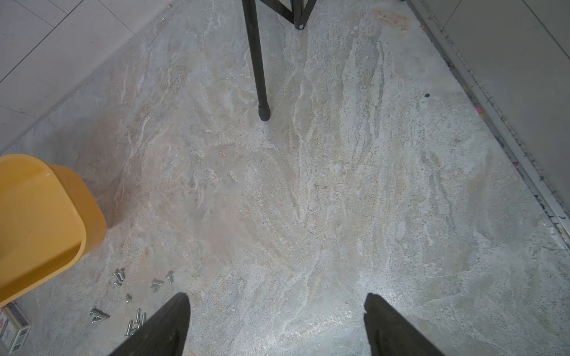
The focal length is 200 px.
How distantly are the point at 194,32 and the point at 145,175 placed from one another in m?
0.269

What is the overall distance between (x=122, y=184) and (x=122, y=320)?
239 millimetres

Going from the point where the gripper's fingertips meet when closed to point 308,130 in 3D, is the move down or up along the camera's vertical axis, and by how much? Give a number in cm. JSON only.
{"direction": "up", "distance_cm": 13.3}

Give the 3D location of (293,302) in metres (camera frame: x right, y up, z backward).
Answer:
(0.025, -0.157, -0.295)

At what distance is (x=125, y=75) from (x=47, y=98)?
0.749 feet

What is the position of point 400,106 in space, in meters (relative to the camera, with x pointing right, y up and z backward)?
(0.173, 0.107, -0.279)

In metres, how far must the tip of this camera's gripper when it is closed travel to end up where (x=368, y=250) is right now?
0.222

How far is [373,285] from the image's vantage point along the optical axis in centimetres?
27.1

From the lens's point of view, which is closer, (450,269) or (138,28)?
(450,269)

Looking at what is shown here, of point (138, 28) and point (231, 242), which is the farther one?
point (138, 28)

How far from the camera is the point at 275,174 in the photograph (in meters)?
0.316

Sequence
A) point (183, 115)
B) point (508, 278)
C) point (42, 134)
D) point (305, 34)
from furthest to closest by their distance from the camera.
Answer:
point (42, 134), point (183, 115), point (305, 34), point (508, 278)

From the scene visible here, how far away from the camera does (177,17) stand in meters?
0.390

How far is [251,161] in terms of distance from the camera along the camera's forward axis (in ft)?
1.077

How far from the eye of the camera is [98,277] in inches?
15.56

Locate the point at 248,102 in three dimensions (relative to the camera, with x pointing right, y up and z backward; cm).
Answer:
(-4.8, 13.5, -33.8)

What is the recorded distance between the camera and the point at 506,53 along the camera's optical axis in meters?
0.247

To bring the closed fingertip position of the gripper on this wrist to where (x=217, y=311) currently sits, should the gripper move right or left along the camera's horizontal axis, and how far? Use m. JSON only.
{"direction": "left", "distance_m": 0.096}

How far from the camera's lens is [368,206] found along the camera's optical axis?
0.279m

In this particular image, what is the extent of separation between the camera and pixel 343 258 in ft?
0.927

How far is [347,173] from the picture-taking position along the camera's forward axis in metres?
0.290

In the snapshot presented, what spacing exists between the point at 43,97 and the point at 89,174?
0.738 ft

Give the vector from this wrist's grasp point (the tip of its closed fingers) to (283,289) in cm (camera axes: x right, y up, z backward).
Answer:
(1.1, -9.1, -20.5)

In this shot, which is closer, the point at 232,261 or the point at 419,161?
the point at 419,161

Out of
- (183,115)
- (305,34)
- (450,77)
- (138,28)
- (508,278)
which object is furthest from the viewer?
(138,28)

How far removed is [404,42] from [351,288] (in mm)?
332
